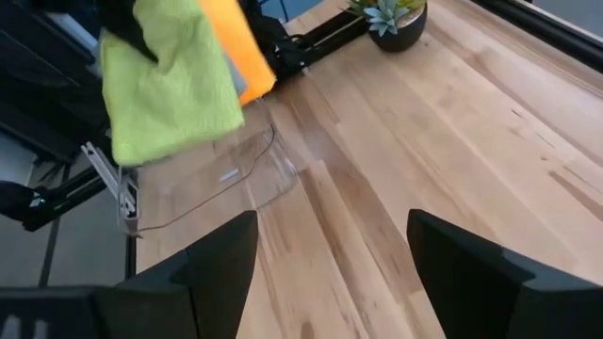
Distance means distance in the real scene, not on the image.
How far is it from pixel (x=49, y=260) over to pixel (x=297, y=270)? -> around 217.0 centimeters
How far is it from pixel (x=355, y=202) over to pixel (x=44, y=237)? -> around 246.8 centimeters
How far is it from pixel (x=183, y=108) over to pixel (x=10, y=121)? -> around 271.2 centimeters
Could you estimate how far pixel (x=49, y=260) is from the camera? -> around 184.3 centimeters
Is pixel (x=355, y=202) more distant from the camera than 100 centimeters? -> nope
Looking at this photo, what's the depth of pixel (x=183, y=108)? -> around 30.4 centimeters
